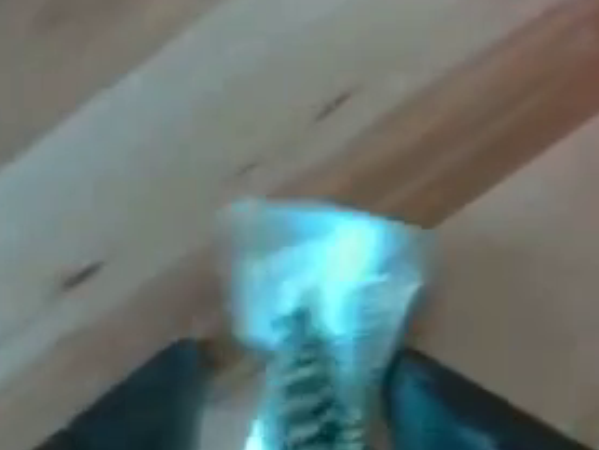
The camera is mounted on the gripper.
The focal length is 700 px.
Estimate how far from the lens the spot at pixel (424, 143) is.
(a) 14.4 centimeters
(b) 9.7 centimeters
(c) 31.6 centimeters
(d) 21.3 centimeters
Answer: (b)
What's the depth of the spot at pixel (158, 78) in this frame?
(a) 13.0 centimeters
(b) 8.9 centimeters
Answer: (b)
Using depth, how far is the spot at pixel (111, 57) from the spot at pixel (241, 340)?
(a) 16.3 centimeters
(b) 4.2 centimeters
(c) 8.3 centimeters
Answer: (b)
What depth does the camera see the spot at pixel (111, 57) at?
(a) 8.8 centimeters
(b) 17.8 centimeters
Answer: (a)
